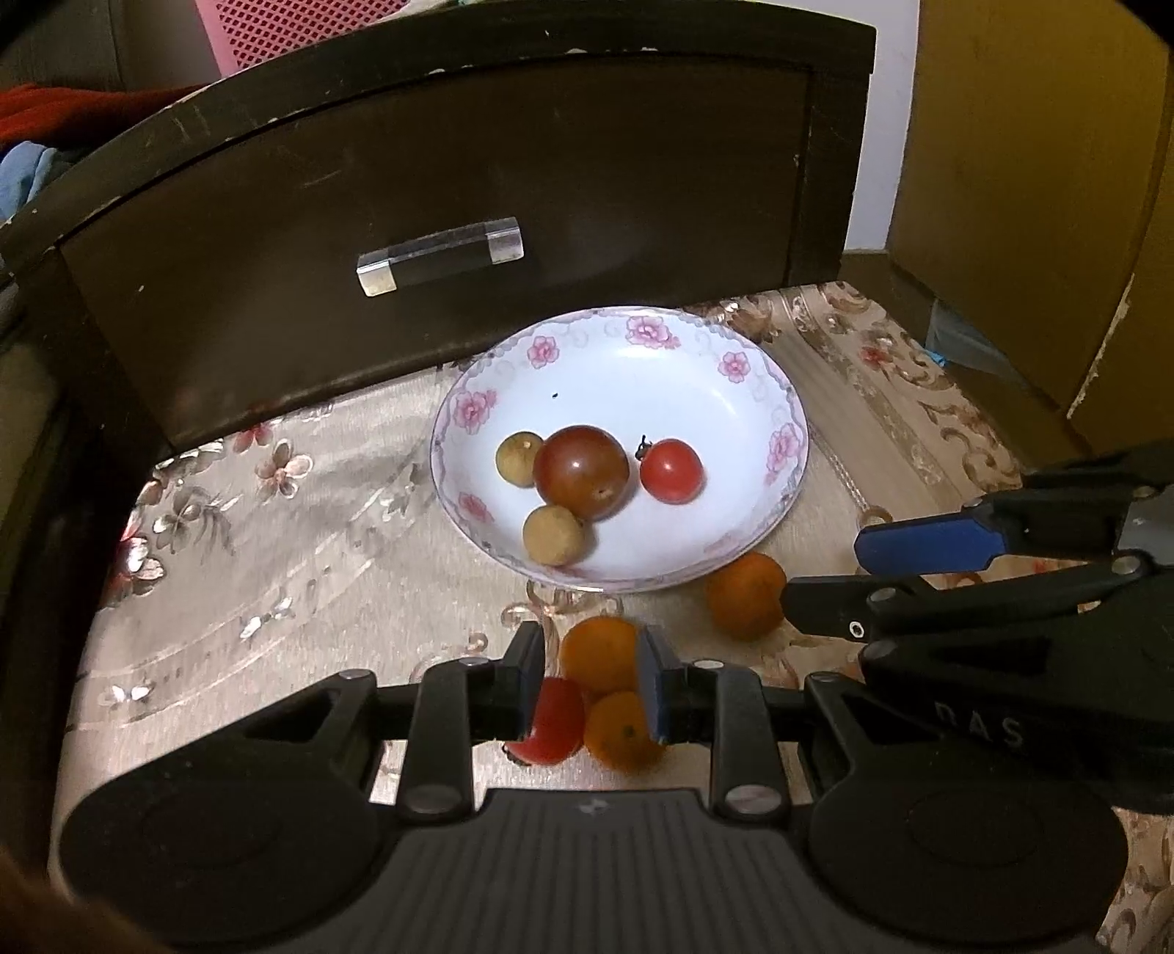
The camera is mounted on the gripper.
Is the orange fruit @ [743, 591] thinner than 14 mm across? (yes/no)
no
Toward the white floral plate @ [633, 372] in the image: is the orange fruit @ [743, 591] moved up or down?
up
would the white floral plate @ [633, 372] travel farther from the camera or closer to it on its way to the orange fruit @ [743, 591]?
closer
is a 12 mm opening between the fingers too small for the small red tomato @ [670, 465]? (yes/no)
yes
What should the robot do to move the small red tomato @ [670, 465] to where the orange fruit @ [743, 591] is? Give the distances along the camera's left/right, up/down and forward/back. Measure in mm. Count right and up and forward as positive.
24, -52, -35
